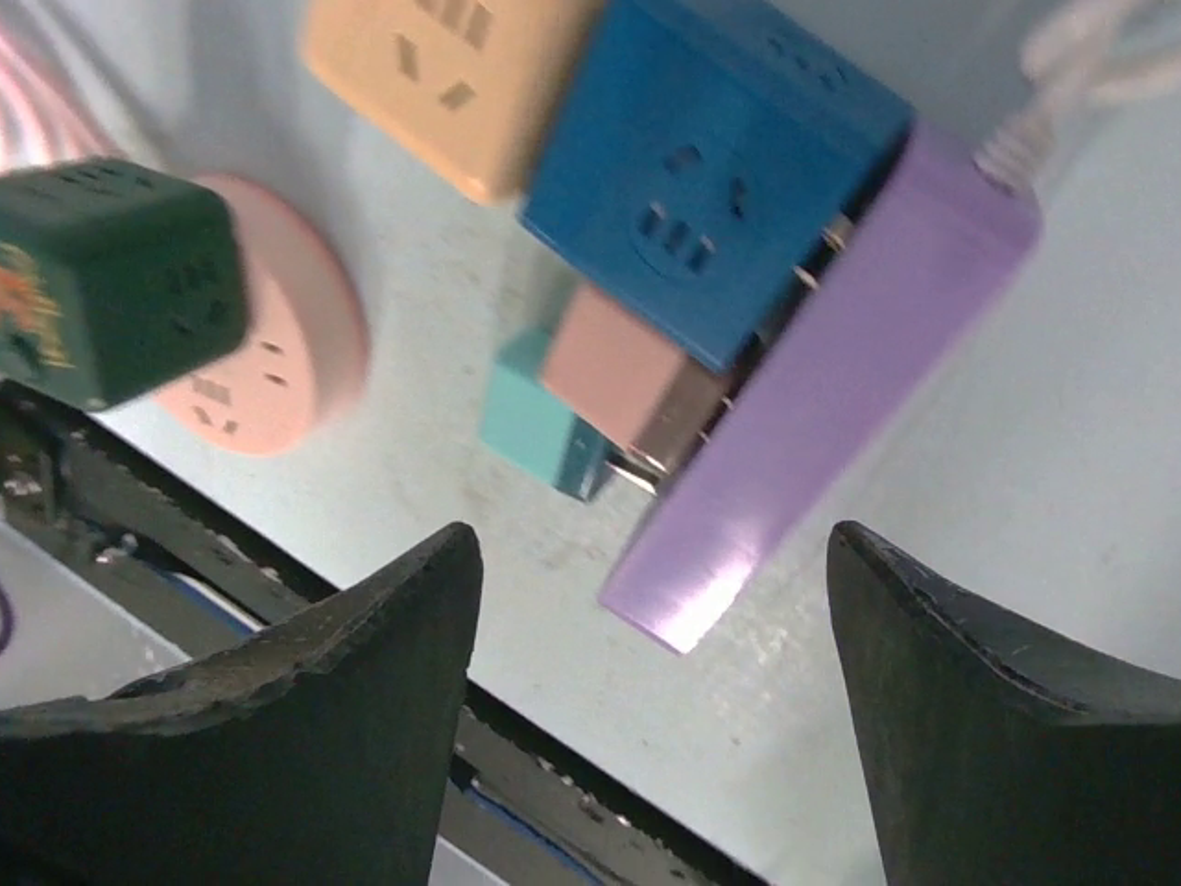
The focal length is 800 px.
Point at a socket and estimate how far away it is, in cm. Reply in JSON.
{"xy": [259, 397], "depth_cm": 28.9}
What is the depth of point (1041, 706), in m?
0.07
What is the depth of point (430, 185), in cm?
25.3
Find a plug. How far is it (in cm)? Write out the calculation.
Pixel: (726, 133)
Edges: (580, 66), (817, 243)
Size in pixels = sqrt((817 - 580)**2 + (243 - 66)**2) = 296 px
Physical size ~ 5.8 cm
Depth = focal length * physical size / size in pixels = 800 * 5.8 / 296 = 15.7 cm
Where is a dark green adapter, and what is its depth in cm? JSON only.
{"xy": [85, 248], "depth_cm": 20.9}
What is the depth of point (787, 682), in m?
0.30
